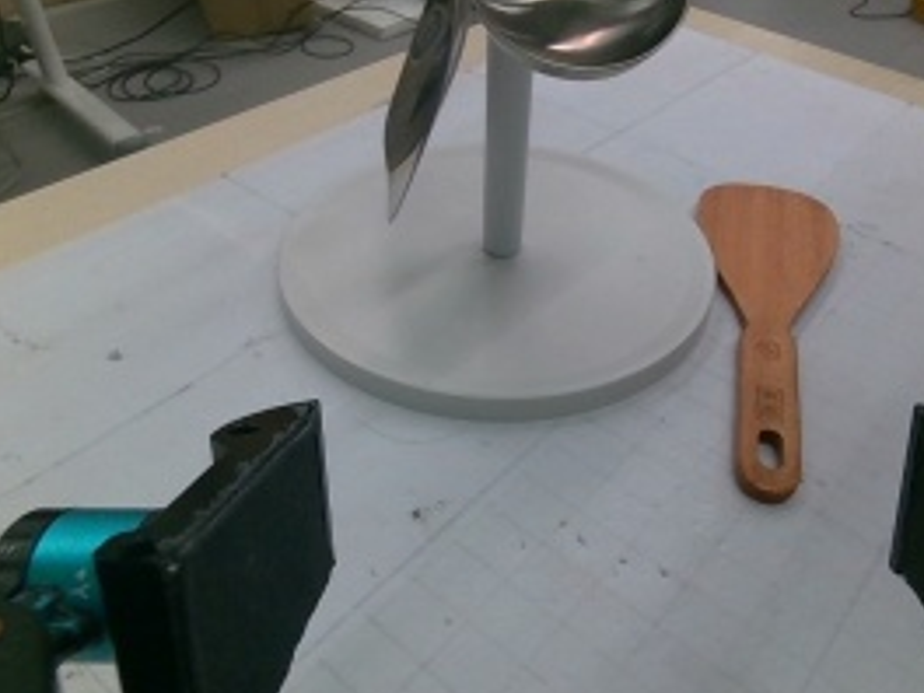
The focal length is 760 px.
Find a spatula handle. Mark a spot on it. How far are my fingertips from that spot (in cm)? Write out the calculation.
Where the fingertips would meet: at (603, 459), depth ~ 11.4 cm
Spatula handle: at (768, 425), depth ~ 30.2 cm
Ahead = object depth - fingertip depth = 30.2 - 11.4 = 18.8 cm
Right of the fingertips ~ 8.1 cm
Down from the fingertips ~ -0.1 cm
Total distance = sqrt(ahead**2 + right**2 + down**2) = sqrt(18.8**2 + 8.1**2 + (-0.1)**2) = 20.5 cm
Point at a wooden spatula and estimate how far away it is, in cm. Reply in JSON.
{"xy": [768, 225], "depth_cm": 40.4}
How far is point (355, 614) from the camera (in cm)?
24.4
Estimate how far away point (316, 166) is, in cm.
43.2
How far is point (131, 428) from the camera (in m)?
0.291
